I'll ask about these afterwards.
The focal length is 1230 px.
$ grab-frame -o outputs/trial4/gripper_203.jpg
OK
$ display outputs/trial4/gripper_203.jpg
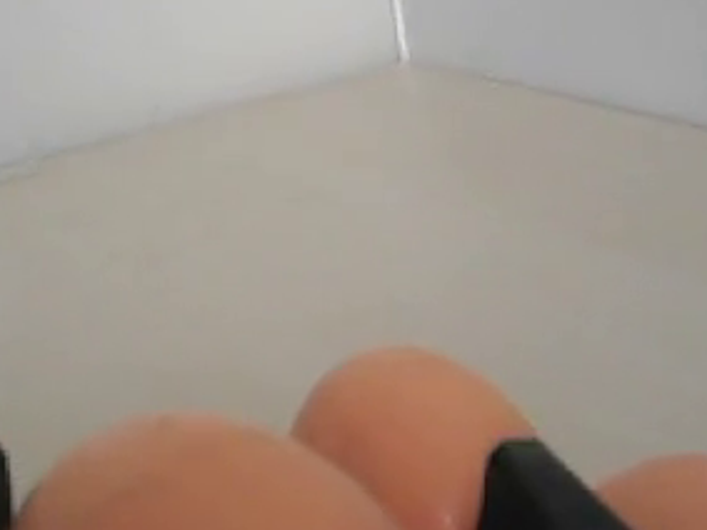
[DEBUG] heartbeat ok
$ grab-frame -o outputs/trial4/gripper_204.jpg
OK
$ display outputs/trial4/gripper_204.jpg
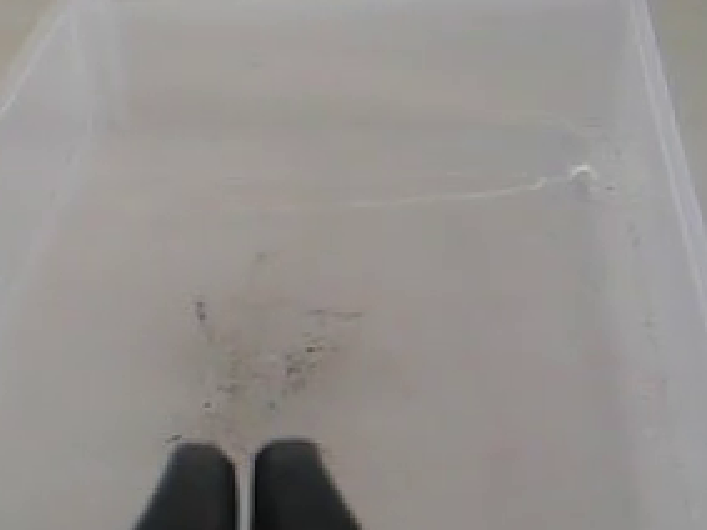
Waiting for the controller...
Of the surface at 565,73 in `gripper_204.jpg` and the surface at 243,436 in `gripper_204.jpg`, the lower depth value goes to the surface at 243,436 in `gripper_204.jpg`.
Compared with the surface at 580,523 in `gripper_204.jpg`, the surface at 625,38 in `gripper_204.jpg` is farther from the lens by 6.0 in.
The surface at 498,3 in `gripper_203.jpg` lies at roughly 24.1 in from the camera.
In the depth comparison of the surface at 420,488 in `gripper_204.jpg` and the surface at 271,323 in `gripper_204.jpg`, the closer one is the surface at 420,488 in `gripper_204.jpg`.
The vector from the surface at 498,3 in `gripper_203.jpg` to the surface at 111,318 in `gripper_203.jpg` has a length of 11.4 in.
